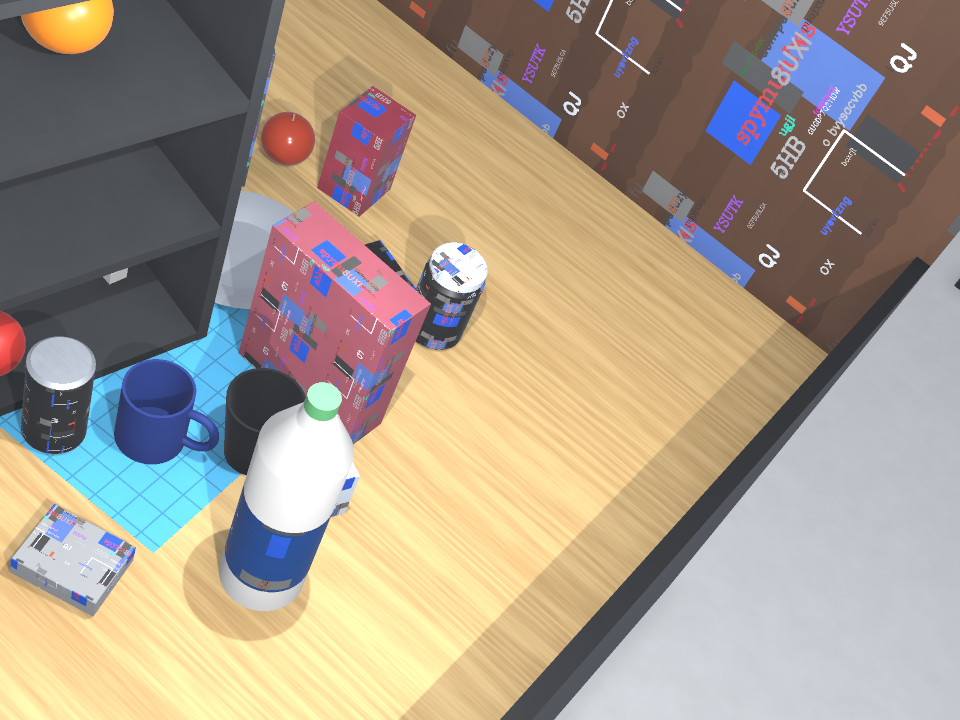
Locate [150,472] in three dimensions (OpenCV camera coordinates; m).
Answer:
(-0.347, 0.118, 1.456)

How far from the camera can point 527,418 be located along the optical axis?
1.654 m

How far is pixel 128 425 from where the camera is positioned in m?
1.421

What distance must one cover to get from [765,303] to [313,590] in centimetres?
80.2

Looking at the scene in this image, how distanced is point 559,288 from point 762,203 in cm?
29.2

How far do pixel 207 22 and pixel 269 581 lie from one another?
1.773 ft

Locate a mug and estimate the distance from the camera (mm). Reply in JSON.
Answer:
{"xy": [159, 398], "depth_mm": 1490}

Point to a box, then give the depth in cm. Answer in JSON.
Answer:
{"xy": [365, 150], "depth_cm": 170.0}

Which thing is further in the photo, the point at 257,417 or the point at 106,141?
the point at 257,417

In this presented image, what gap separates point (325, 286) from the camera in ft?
4.646

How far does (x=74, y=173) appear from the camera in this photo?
4.665 ft

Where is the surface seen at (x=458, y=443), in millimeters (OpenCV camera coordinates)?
(-25, 97, 1600)

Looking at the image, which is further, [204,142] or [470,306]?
[470,306]

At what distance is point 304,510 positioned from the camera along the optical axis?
125.2 centimetres

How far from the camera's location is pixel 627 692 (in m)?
2.206

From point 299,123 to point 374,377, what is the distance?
1.516 ft

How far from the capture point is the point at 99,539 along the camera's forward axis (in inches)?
53.56

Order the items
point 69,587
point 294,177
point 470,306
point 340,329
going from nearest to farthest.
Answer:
point 69,587 → point 340,329 → point 470,306 → point 294,177

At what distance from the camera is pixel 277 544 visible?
4.253 ft
